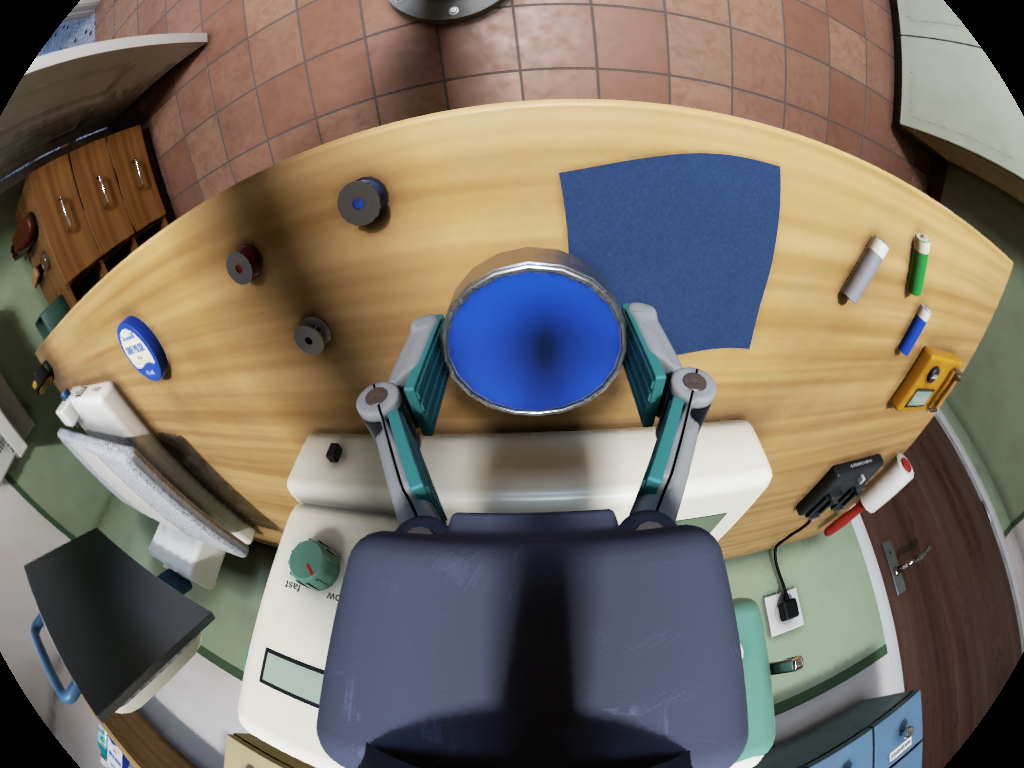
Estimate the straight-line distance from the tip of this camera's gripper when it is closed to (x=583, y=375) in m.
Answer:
0.024

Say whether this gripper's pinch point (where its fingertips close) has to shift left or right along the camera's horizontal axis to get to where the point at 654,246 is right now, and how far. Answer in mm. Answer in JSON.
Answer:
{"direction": "right", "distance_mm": 64}

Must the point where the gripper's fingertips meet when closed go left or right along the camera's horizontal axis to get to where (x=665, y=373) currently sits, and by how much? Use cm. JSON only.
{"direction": "right", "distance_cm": 4.1}

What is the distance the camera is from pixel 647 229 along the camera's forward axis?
0.152 metres

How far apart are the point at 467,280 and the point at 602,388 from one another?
2.74 inches

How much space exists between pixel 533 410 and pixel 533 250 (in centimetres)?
7.0

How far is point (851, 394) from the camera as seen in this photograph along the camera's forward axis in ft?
0.724

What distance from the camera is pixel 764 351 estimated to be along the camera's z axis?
198mm

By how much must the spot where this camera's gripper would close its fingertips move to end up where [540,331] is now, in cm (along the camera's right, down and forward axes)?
(0.2, -0.4, -1.1)

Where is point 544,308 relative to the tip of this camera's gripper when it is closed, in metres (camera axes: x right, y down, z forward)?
(0.002, -0.011, -0.017)

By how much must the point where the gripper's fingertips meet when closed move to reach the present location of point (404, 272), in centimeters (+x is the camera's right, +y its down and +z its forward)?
(-6.7, -4.5, 4.1)

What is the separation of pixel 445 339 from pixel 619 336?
0.065 metres

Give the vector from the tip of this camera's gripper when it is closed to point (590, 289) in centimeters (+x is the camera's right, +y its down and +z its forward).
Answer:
(1.8, -1.6, -2.4)

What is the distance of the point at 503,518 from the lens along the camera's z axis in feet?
0.205

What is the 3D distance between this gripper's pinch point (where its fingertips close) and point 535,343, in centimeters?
0.7

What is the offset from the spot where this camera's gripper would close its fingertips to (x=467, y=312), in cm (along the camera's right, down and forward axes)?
(-2.4, -1.0, -1.5)

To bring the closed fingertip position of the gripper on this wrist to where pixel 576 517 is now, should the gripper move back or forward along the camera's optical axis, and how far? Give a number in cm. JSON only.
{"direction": "back", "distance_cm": 7.4}

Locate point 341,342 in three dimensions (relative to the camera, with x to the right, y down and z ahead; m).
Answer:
(-0.113, -0.027, 0.211)

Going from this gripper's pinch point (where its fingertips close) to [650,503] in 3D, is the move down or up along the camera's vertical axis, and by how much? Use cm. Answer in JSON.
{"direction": "down", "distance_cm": 4.4}

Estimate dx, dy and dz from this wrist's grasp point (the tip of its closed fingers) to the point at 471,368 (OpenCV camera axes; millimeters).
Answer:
(-25, 9, 3)
